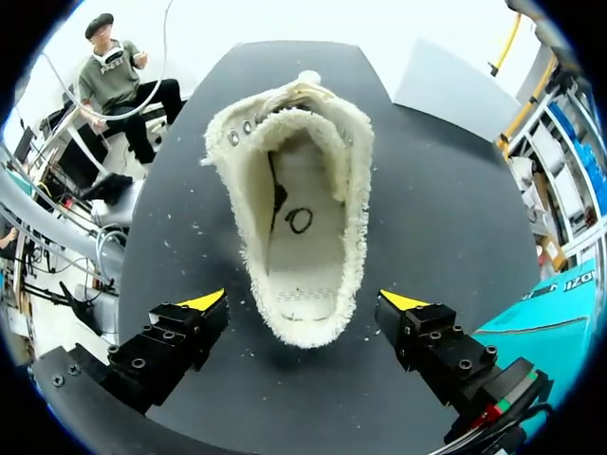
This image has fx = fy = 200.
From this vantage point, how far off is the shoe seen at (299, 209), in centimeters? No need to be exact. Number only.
17
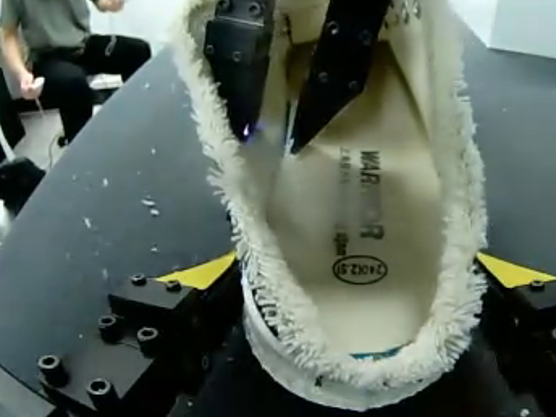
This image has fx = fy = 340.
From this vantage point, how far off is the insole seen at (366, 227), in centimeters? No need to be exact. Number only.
12
